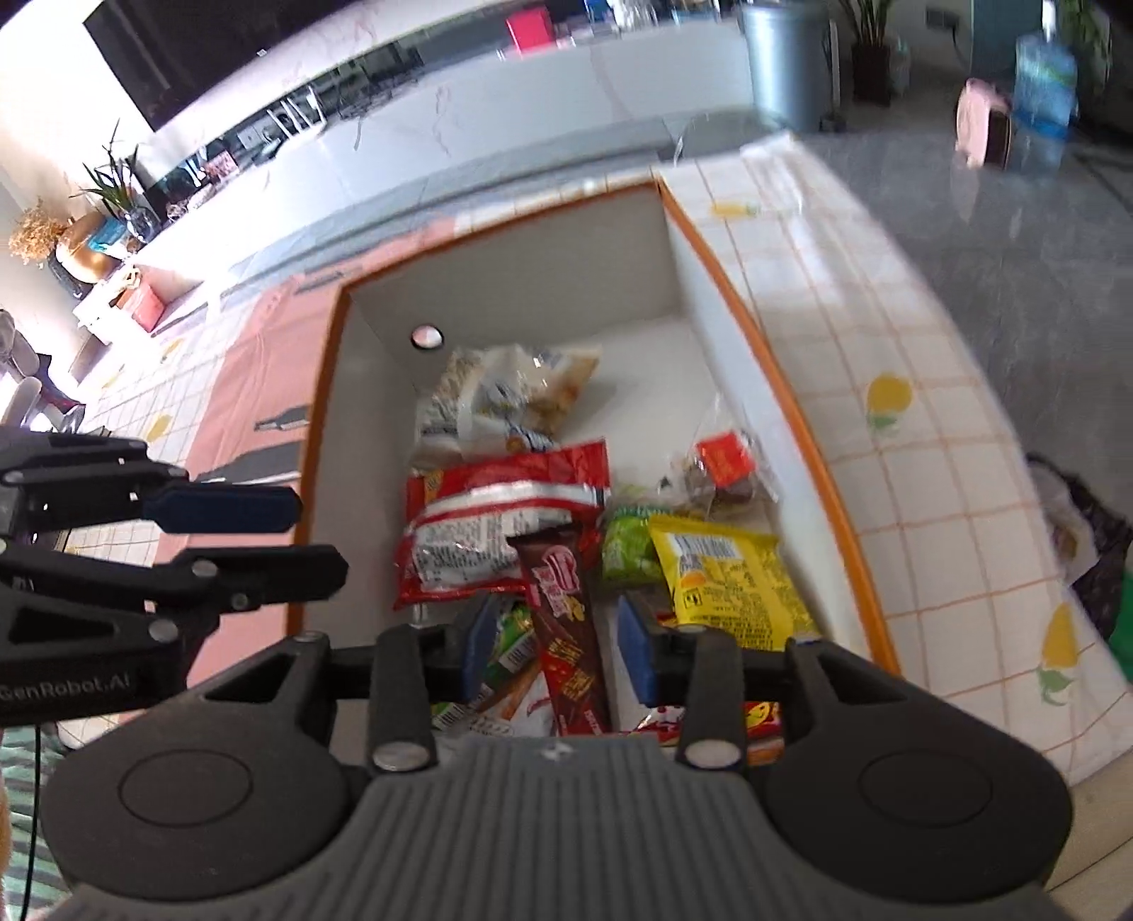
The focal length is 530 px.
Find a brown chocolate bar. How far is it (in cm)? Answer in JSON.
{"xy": [564, 617], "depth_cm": 23.4}
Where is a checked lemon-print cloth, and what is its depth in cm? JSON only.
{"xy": [921, 426], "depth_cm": 27.7}
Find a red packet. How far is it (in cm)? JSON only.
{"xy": [496, 518], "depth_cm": 26.5}
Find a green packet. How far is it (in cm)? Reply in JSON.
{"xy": [627, 550], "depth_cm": 24.7}
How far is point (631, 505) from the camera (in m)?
0.26
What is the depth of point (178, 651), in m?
0.09
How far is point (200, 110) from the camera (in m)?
1.32
